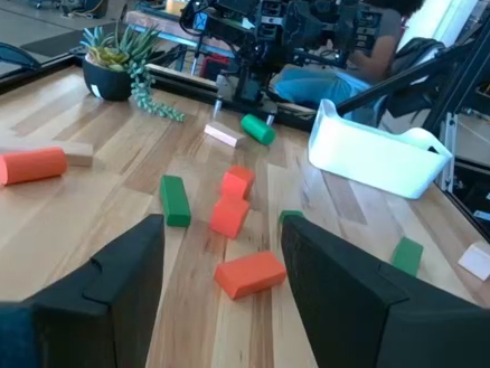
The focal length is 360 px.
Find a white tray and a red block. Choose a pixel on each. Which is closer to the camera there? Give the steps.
White tray: at (387, 160), depth: about 54.5 cm
Red block: at (247, 274), depth: about 30.9 cm
Compare the depths: 30.9 < 54.5
Closer: red block
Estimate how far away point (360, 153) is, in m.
0.55
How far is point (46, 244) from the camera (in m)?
0.30
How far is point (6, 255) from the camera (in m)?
0.28
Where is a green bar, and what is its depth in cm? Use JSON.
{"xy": [173, 196], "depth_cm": 38.8}
